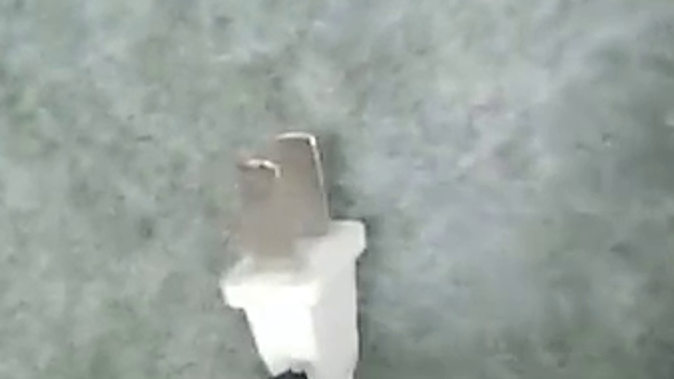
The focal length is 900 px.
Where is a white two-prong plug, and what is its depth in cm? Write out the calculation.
Location: (290, 282)
Edge pixels: (235, 307), (354, 311)
Span in the image = sqrt((354 - 235)**2 + (311 - 307)**2) = 119 px
Actual span ~ 1.8 cm
Depth = focal length * actual span / span in the image = 900 * 1.8 / 119 = 13.6 cm
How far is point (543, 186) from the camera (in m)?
0.150
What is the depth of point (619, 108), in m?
0.149
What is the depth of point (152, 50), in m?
0.129
